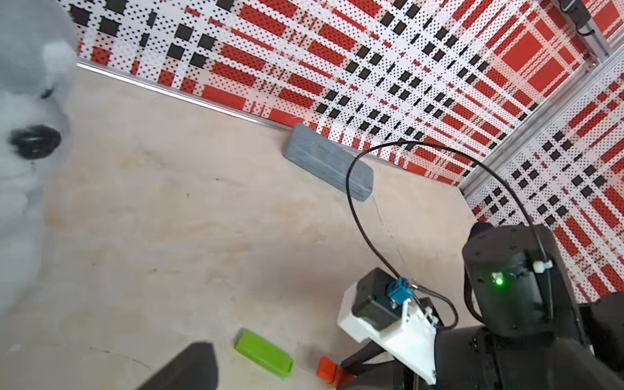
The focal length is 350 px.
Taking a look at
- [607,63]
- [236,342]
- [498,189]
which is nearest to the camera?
[236,342]

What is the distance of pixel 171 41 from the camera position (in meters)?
0.53

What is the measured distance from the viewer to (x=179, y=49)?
0.54 meters

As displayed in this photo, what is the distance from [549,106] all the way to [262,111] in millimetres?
684

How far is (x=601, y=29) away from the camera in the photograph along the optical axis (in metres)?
0.62

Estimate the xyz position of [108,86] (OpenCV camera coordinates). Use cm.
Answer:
(-24.6, -12.9, 48.2)

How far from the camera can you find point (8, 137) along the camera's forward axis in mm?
201

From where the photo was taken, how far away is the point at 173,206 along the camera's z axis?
1.391ft

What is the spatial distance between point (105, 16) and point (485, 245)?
525mm

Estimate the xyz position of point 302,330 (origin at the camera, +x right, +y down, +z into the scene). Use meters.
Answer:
(-0.006, 0.138, 0.410)

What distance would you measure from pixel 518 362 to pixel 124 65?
0.59 m

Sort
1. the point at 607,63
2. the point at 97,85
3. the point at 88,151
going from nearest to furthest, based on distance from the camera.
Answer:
1. the point at 88,151
2. the point at 97,85
3. the point at 607,63

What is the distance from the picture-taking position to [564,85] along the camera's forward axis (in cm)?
72.8

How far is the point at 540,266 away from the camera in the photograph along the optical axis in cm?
22.7

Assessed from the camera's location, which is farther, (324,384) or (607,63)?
(607,63)

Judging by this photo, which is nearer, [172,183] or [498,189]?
[172,183]

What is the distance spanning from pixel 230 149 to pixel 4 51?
336 mm

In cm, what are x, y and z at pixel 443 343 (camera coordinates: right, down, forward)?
(11.6, 12.0, 29.7)

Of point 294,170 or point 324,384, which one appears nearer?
point 324,384

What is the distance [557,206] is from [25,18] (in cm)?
90.7

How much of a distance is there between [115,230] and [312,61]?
373 millimetres

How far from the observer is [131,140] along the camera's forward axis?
0.45 metres

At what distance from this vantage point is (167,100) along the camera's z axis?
52.2 cm
